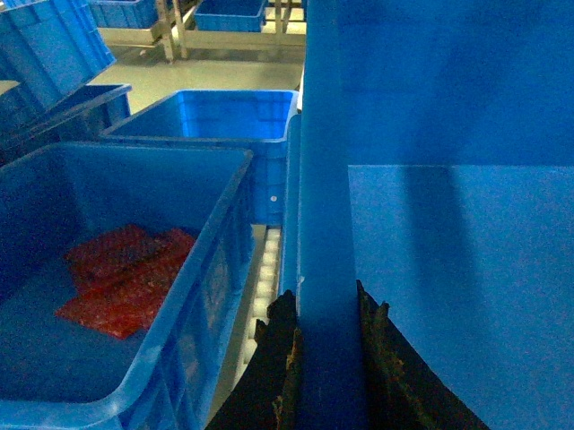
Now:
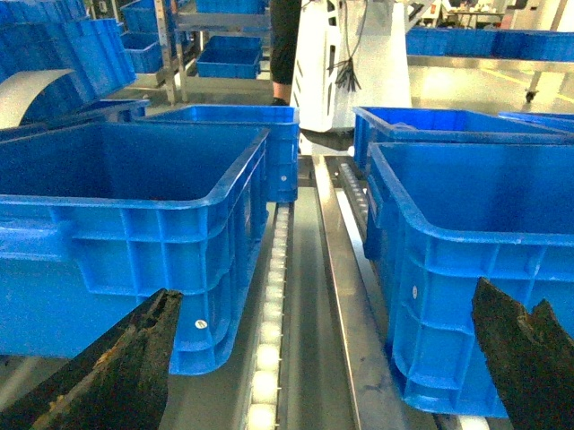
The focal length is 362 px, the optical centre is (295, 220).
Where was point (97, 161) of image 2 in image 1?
[60, 189]
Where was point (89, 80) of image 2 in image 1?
[51, 76]
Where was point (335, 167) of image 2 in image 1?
hidden
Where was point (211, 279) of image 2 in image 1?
out of view
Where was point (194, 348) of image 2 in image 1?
out of view
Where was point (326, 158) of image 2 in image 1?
hidden
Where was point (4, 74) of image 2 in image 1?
out of view
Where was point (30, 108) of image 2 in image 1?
out of view
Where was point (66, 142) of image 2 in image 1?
[15, 180]
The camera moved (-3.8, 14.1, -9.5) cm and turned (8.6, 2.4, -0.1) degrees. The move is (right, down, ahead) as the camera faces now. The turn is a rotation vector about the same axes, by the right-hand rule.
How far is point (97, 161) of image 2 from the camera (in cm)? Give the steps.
Match in image 1: (60, 189)
Lens distortion: small
Without the rotation = (60, 189) rotated by (-8.6, -2.4, 0.1) degrees = (38, 243)
Parallax in y = 243 − 161 = 82 px
Pixels from centre = 243 − 220 = 23 px
Depth = (focal length × move down − pixels from centre × move ahead) ÷ parallax = (362 × 14.1 − 23 × (-9.5)) ÷ 82 = (5104.2 − (-218.5)) ÷ 82 = 5322.7 ÷ 82 = 64.9 cm
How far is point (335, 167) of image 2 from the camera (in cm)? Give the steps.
Match in image 1: hidden, so can't triangulate
Depth ≈ 108.5 cm
